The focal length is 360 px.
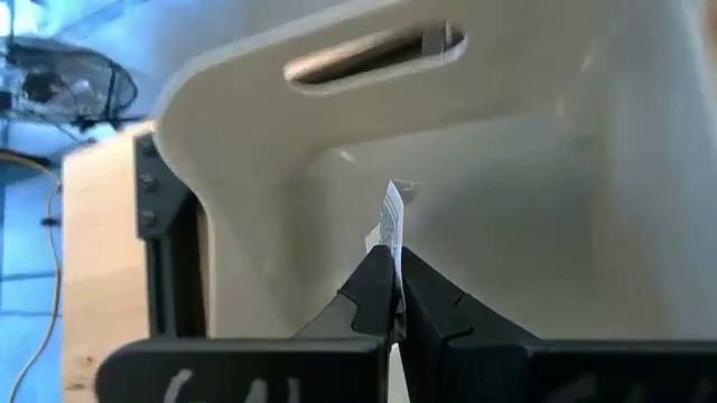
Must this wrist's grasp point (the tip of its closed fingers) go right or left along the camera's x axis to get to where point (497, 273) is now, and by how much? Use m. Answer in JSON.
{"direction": "right", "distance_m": 0.044}

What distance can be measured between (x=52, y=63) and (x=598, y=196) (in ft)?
5.719

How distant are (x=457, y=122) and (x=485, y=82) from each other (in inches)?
0.81

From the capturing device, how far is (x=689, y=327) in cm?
11.9

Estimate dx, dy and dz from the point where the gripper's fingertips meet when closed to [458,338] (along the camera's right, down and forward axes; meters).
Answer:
(0.006, 0.003, -0.051)

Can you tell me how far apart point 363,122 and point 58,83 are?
5.201ft

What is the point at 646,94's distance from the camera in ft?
0.436

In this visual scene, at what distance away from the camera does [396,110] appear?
6.22 inches

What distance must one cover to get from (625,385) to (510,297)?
0.110m

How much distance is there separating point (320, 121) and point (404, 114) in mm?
37

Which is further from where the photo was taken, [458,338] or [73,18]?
[73,18]

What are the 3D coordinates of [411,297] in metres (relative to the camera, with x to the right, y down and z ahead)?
(0.011, 0.020, 0.080)

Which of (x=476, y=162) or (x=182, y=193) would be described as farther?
(x=182, y=193)

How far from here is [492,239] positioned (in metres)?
0.146

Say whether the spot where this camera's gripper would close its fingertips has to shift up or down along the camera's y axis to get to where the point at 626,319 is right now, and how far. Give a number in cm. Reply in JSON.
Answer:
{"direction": "down", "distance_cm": 2.2}

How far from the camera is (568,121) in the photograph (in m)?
0.142

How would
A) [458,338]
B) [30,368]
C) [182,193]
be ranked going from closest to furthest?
[458,338], [182,193], [30,368]

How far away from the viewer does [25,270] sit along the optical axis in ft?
5.202

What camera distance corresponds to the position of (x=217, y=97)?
126 mm

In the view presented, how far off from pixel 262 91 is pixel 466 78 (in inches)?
3.06

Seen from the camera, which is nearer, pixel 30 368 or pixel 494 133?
pixel 494 133

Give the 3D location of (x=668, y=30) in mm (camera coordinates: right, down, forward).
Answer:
(112, -63, 131)

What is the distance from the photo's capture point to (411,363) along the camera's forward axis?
0.081 meters

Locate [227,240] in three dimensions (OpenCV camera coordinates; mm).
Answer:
(-56, 15, 152)

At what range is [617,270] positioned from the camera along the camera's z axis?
12.9 cm

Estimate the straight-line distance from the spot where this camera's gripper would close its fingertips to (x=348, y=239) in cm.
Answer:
6.3

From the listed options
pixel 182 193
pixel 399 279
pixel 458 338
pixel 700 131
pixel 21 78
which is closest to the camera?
pixel 458 338
